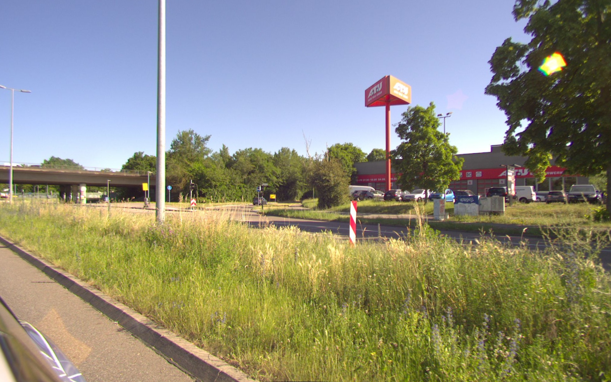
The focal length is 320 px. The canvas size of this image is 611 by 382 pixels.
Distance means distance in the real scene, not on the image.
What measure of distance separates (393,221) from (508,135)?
33.0ft

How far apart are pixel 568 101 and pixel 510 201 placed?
11.1 meters

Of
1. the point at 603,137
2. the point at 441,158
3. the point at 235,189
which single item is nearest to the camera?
the point at 603,137

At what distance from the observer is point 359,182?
6412 centimetres

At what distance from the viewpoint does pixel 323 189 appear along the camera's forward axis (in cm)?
3656

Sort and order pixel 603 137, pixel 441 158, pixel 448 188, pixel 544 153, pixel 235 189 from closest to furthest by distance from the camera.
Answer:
1. pixel 603 137
2. pixel 544 153
3. pixel 441 158
4. pixel 448 188
5. pixel 235 189

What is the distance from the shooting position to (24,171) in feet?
188

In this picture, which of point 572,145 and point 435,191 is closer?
point 572,145

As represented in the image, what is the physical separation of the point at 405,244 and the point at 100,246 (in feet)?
28.2

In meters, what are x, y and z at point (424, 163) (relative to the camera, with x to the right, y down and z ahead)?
(11.27, -2.31, 28.78)

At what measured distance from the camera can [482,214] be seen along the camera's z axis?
22756 mm

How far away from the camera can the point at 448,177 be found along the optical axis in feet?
93.7

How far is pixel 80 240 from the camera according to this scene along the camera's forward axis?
8.10m

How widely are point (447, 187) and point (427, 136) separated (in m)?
4.76

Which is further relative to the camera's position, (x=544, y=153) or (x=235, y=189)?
(x=235, y=189)

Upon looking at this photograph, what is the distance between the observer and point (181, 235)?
6890 millimetres

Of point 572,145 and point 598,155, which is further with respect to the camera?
point 572,145

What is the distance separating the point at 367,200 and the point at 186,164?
53.9 m

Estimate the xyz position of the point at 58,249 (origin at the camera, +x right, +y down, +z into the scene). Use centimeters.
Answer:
(-570, 135, 748)

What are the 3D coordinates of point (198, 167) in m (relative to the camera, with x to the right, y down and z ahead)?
(-23.90, -4.97, 74.20)

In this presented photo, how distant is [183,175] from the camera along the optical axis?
241 feet

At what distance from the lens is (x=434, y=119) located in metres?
29.3

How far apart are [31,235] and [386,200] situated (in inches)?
1206
